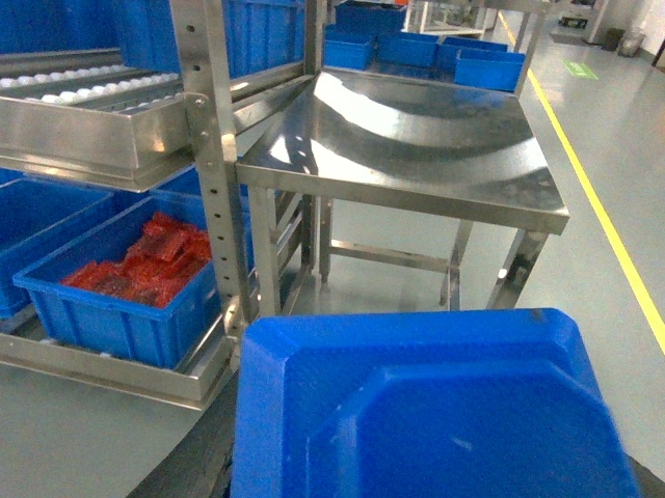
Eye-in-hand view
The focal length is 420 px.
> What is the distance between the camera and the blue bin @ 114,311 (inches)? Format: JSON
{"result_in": 32.6}
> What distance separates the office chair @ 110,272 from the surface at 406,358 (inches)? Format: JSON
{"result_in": null}
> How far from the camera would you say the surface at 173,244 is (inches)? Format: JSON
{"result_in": 44.9}
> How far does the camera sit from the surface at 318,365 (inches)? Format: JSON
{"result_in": 2.8}
